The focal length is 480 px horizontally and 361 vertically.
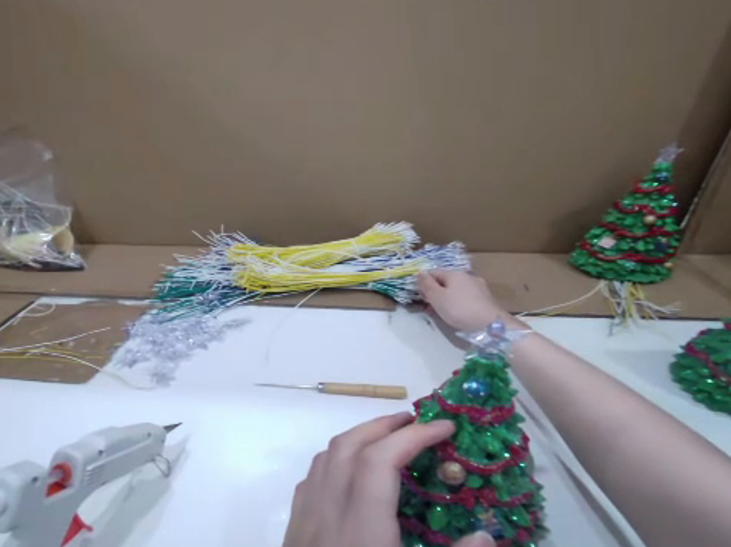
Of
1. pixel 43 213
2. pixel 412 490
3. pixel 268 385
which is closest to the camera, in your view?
pixel 412 490

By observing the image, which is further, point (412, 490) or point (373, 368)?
point (373, 368)

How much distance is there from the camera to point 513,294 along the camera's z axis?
585 millimetres

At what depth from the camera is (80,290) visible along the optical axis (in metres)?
0.55

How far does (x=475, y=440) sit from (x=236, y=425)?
204 millimetres

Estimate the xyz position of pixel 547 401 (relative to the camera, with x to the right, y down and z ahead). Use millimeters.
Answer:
(108, 104, 324)

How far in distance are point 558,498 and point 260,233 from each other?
47.8 centimetres

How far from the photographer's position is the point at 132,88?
1.747ft

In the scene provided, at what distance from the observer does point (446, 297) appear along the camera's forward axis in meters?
0.46

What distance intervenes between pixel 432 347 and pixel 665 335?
221mm

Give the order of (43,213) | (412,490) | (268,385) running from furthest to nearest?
(43,213) → (268,385) → (412,490)

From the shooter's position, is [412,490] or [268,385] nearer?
[412,490]

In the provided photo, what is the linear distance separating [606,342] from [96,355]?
483 millimetres

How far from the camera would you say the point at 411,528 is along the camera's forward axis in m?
0.27

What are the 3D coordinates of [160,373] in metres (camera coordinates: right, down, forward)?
(-0.186, 0.119, 0.416)

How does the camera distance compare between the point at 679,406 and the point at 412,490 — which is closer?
the point at 412,490

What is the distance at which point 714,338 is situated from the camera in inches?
16.99

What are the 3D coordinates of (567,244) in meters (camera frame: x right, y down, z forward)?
(0.253, -0.052, 0.671)

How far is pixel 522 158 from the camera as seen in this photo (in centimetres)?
59.3

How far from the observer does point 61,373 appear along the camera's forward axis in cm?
40.4

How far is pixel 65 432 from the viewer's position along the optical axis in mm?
344

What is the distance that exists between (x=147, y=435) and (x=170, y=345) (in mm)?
176

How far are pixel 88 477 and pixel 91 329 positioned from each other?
265 mm
